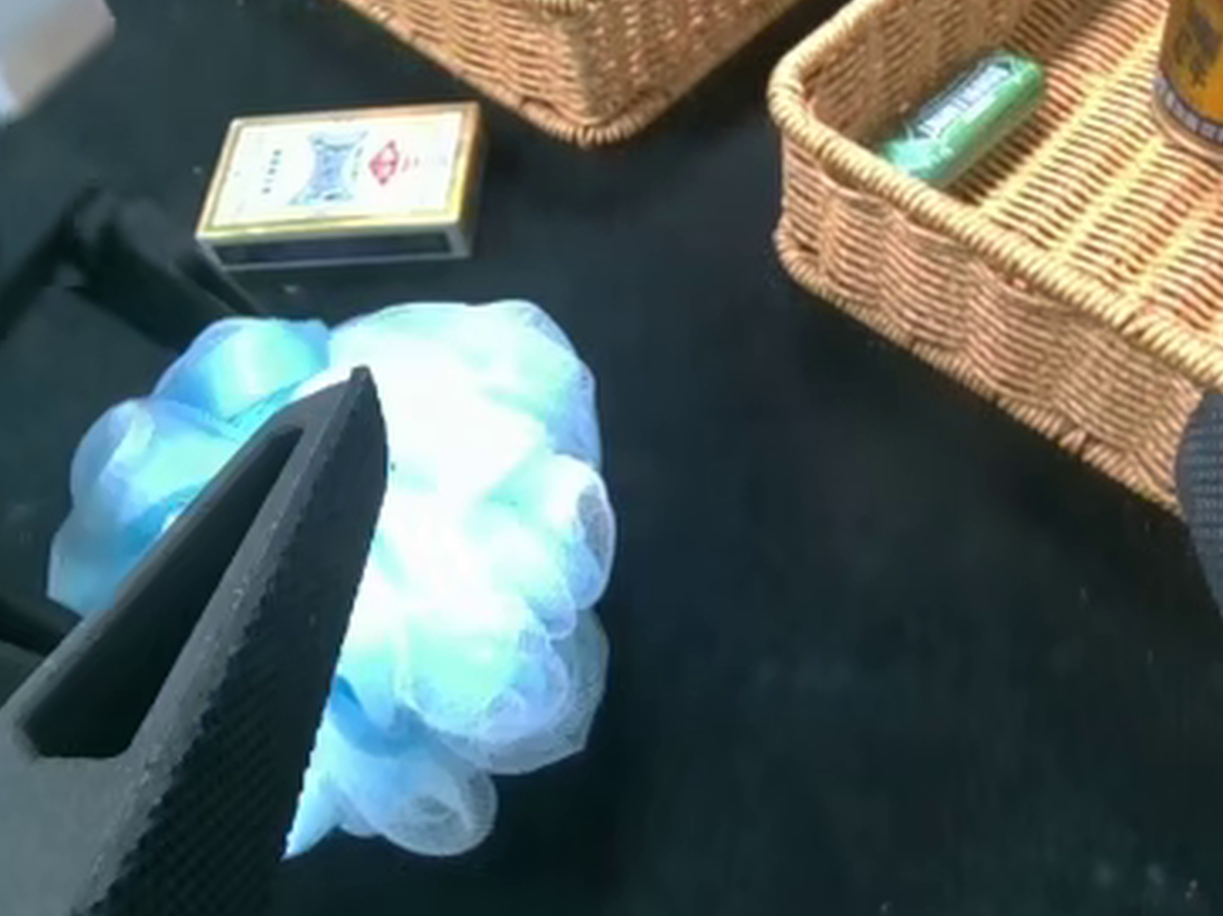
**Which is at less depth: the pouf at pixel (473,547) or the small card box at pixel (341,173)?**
the pouf

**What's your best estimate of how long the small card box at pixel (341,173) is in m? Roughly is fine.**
approximately 0.10 metres

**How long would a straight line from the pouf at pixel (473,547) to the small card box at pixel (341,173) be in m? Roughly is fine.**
approximately 0.22 metres

